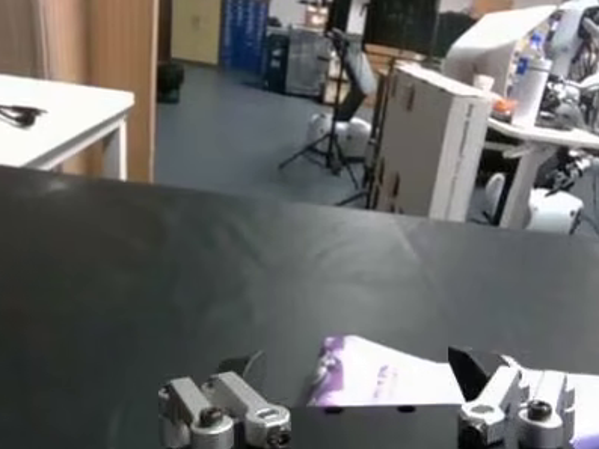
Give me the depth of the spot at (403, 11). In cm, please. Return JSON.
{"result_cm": 208}
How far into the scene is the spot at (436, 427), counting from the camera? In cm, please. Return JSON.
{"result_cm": 16}
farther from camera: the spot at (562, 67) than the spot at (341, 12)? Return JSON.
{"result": false}
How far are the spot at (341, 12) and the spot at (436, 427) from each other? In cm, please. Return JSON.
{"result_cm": 322}
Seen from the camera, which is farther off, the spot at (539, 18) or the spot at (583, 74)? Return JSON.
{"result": "spot at (583, 74)"}
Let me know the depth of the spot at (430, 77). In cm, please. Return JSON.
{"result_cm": 153}
